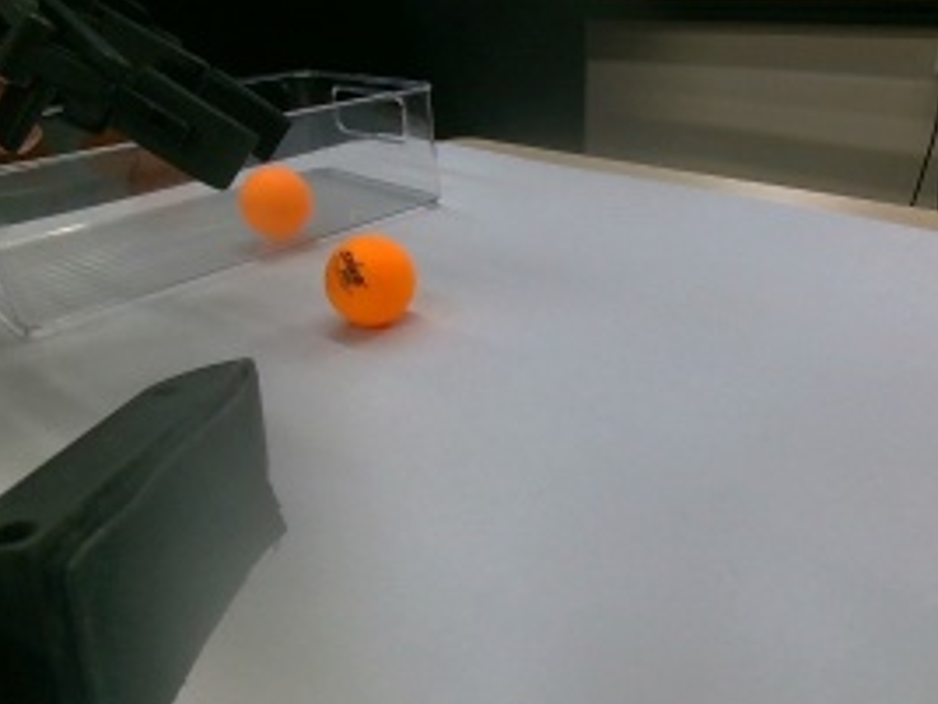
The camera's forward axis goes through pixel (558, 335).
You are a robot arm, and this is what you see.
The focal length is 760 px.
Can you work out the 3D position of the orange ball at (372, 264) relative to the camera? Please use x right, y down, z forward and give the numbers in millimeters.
-79, -30, 324
